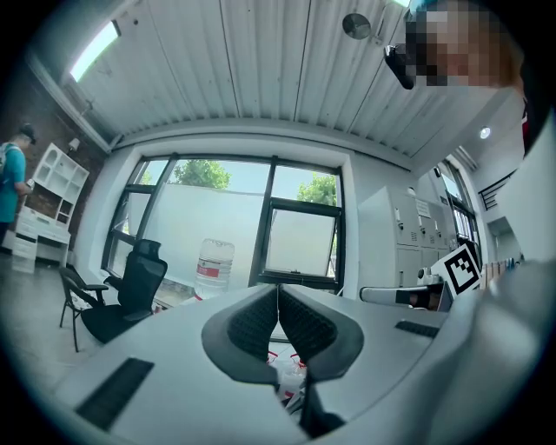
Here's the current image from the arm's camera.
Which one is more in the foreground, the surface at [349, 213] or the surface at [261, 202]?
surface at [349, 213]

Check: the surface at [278, 203] nearer than 0.75 meters to camera? Return a boolean.
False

In this picture, how far from the camera is the surface at [393, 173], in m? Just the number.
1.60

Is it the surface at [219, 155] or the surface at [203, 292] that's closer to the camera?
surface at [203, 292]

